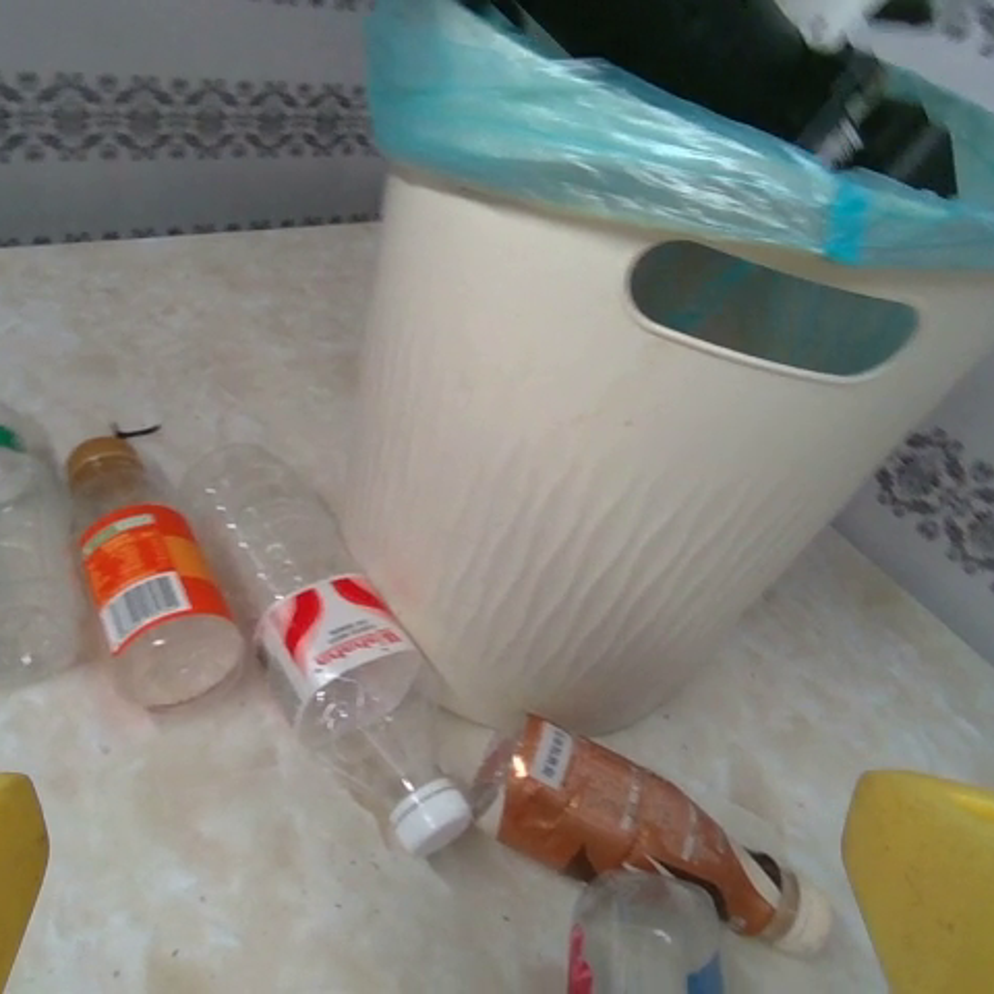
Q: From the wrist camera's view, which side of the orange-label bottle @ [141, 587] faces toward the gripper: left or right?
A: right
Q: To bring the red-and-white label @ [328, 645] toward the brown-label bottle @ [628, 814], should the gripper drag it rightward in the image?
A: yes
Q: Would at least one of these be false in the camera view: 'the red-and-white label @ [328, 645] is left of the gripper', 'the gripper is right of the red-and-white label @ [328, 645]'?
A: no
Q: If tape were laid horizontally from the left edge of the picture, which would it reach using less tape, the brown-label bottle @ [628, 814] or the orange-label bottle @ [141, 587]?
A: the orange-label bottle
